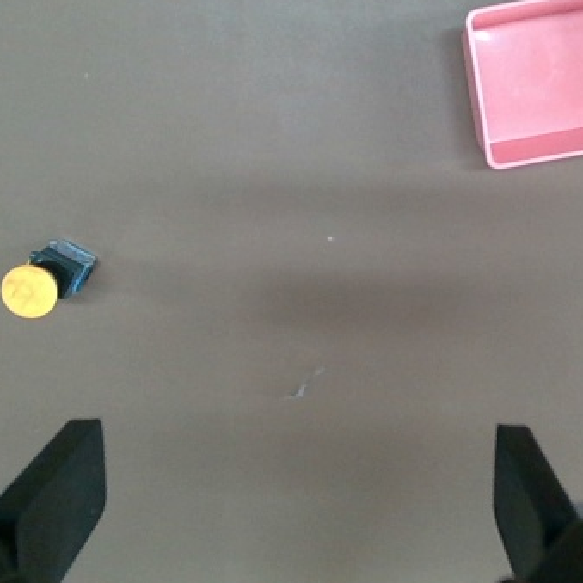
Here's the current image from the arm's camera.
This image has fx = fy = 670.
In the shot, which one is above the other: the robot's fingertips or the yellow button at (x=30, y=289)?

In the shot, the yellow button at (x=30, y=289) is above the robot's fingertips.

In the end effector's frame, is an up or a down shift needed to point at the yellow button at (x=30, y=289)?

It's down in the gripper's frame.

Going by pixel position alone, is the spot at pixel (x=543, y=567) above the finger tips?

No.

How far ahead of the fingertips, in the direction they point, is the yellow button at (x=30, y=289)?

0.304 metres more.

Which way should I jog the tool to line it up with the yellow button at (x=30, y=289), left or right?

Left, as far as I can tell.

